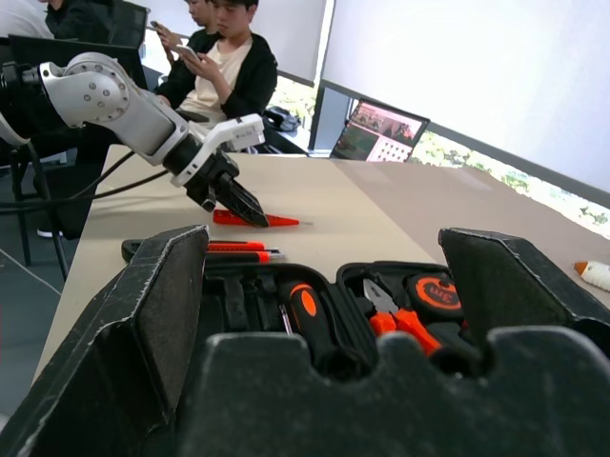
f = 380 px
The z-distance from the camera to the surface at x=167, y=273 is 7.1 centimetres.
The z-distance from the camera to the surface at x=294, y=211 is 51.6 centimetres.
The z-distance from the camera to the surface at x=171, y=272 is 7.3 centimetres.
The z-distance from the camera to the surface at x=449, y=327 is 31.0 centimetres.
The z-distance from the camera to the surface at x=283, y=226 is 47.1 centimetres.
The z-distance from the camera to the surface at x=373, y=119 is 105.5 centimetres.
